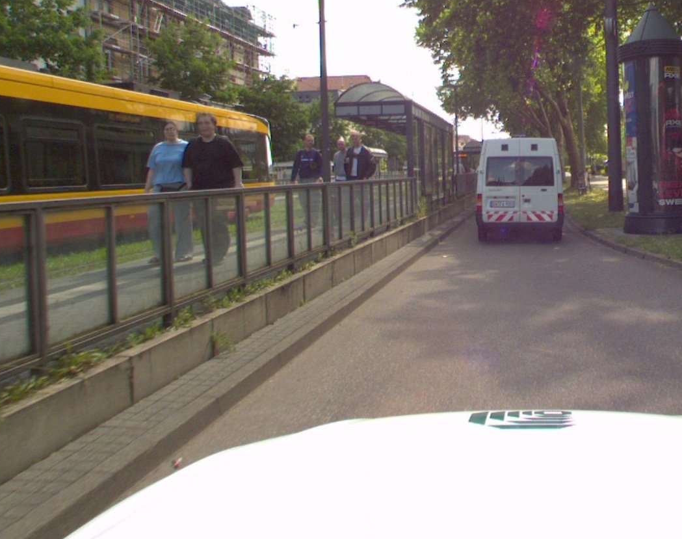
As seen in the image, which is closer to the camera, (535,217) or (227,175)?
(227,175)

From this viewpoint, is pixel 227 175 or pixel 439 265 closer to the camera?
pixel 227 175

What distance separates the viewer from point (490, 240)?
1413 cm

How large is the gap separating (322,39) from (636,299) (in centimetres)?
547

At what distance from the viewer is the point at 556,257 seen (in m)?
10.7

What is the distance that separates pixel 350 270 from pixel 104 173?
7.05m

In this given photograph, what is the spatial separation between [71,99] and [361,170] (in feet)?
17.7

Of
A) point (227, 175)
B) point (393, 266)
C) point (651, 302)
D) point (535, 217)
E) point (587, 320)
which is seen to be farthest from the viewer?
point (535, 217)

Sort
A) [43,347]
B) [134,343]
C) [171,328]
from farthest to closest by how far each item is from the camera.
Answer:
[171,328] → [134,343] → [43,347]

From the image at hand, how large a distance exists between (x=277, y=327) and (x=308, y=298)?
1229mm

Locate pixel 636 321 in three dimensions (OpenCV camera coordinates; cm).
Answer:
(297, 57, 601)

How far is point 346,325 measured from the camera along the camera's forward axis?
6.84 meters

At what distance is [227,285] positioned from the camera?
233 inches

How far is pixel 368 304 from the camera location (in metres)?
7.80

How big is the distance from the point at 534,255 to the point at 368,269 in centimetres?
350

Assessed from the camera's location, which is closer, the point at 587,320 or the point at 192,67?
the point at 587,320

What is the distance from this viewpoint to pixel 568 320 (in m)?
6.24

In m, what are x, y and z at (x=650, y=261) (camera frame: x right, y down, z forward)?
(5.12, -0.04, 9.70)

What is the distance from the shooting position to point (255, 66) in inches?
2679

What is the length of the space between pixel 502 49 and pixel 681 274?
16676 millimetres

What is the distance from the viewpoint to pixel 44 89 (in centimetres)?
1252

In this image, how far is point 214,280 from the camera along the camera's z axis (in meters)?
5.73

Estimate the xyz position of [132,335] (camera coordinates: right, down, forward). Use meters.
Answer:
(-1.30, 0.39, 4.86)
